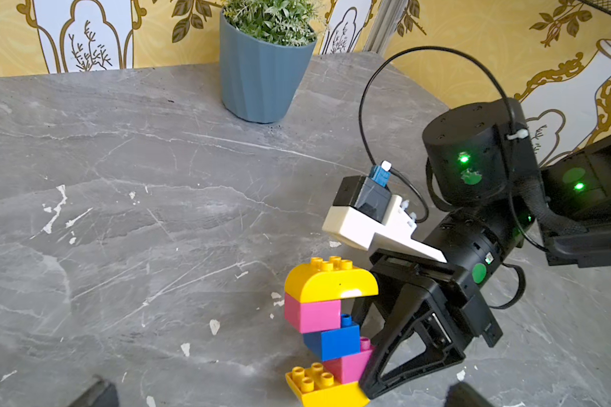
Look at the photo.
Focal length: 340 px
What's your best estimate of how long the yellow curved brick at <317, 280> is (millimetres)? Digits only. Answer: 58
From this vantage point, how far off is the yellow curved brick at <317, 280> (millimetres)? Digits only. Answer: 216
How distant is the yellow curved brick at <317, 280> from the blue brick at <334, 343> (millimetres)? Digits only. Answer: 47
